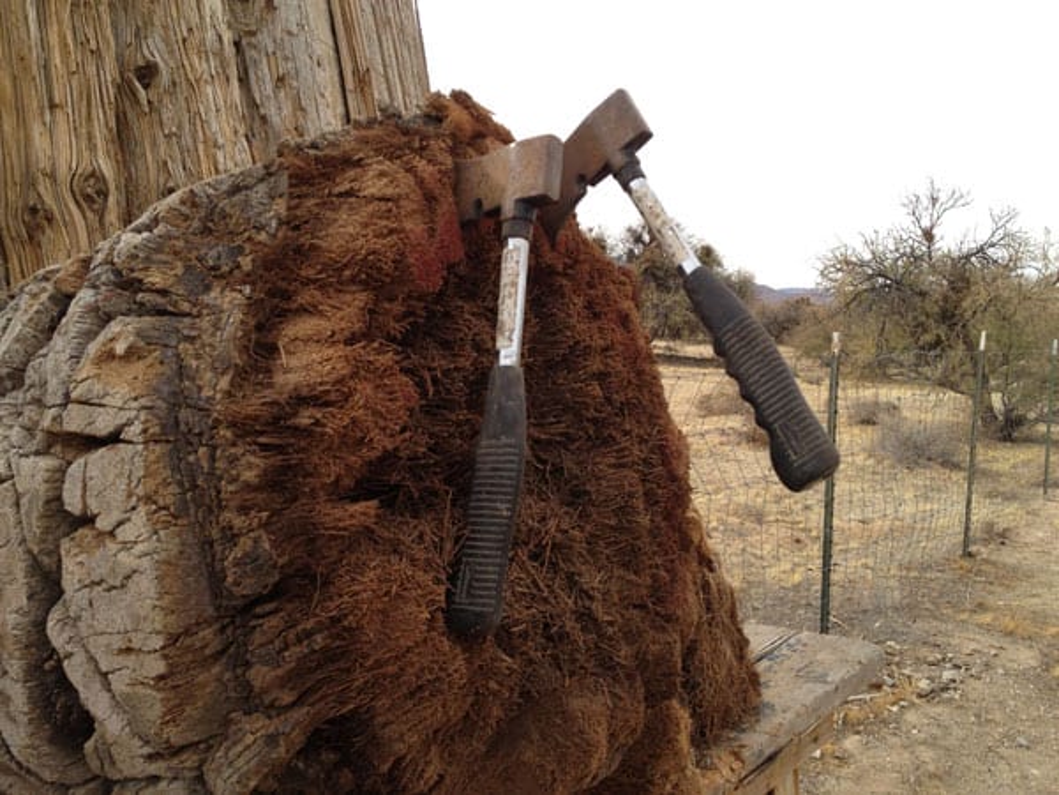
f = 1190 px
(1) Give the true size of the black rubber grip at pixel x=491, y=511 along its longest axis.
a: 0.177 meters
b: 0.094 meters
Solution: a
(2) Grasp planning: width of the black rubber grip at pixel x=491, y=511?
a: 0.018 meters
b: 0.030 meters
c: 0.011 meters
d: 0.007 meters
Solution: b
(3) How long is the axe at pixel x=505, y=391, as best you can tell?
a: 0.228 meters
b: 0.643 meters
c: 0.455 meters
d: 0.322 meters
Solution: d
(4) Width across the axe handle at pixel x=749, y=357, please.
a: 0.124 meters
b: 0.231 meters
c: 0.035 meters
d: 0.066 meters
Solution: c
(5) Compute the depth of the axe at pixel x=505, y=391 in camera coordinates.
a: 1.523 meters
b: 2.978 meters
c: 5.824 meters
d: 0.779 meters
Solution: d
